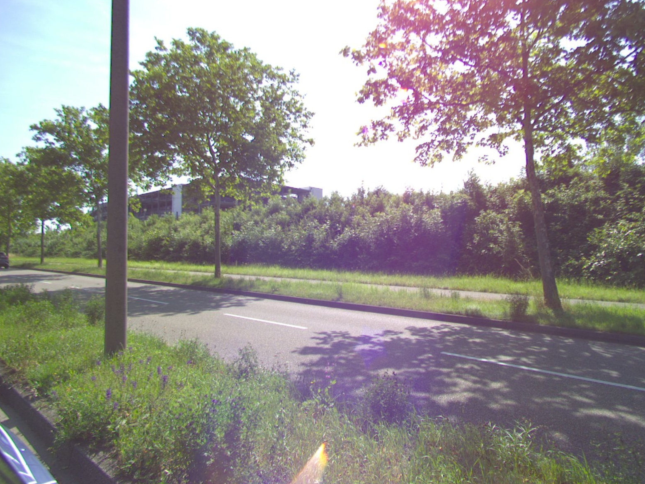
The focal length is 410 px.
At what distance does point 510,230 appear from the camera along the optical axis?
20.9 meters

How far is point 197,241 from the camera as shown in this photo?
133 ft

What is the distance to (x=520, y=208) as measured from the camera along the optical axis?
22445 millimetres

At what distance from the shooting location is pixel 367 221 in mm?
27143

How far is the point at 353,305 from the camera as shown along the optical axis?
37.8 ft

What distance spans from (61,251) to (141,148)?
65341 mm

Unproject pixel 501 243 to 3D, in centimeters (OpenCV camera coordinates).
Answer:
(971, 9, 2193)

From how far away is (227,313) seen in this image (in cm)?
1078

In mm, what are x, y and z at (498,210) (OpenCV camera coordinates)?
(11159, -1974, 25661)

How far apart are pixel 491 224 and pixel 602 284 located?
23.3 ft

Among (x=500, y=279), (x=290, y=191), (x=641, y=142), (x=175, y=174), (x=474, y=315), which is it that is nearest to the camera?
(x=474, y=315)

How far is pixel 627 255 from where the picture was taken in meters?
16.7

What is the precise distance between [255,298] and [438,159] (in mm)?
7609

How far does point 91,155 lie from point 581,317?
30.5 m

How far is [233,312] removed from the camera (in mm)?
11107

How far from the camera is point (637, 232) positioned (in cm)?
1798

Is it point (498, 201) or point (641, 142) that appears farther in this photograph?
point (498, 201)

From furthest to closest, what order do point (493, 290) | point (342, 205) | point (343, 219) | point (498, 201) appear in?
point (342, 205) > point (343, 219) > point (498, 201) > point (493, 290)

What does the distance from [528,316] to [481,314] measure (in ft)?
3.13

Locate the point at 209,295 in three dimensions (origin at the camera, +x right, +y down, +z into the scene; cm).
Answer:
(-410, 191, 1539)

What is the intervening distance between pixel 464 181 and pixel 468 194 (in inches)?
35.8

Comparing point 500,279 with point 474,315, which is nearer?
point 474,315

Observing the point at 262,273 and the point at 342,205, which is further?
the point at 342,205
